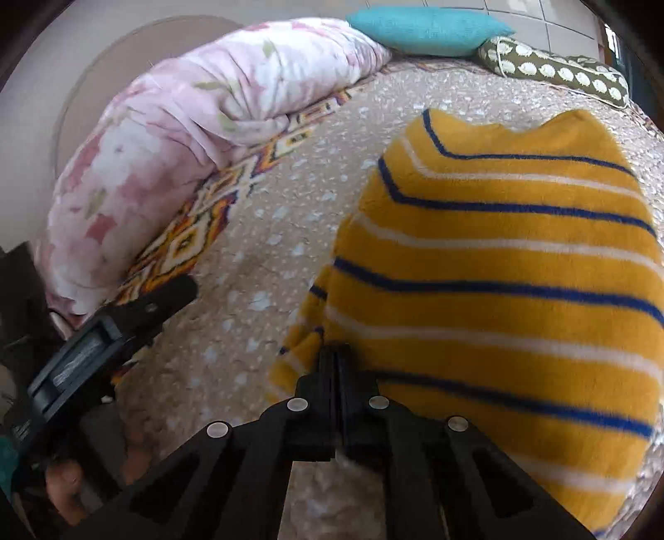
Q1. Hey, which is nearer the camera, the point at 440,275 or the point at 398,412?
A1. the point at 398,412

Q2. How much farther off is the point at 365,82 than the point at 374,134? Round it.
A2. 8 in

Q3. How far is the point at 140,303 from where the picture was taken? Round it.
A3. 4 in

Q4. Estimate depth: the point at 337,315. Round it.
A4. 5 in

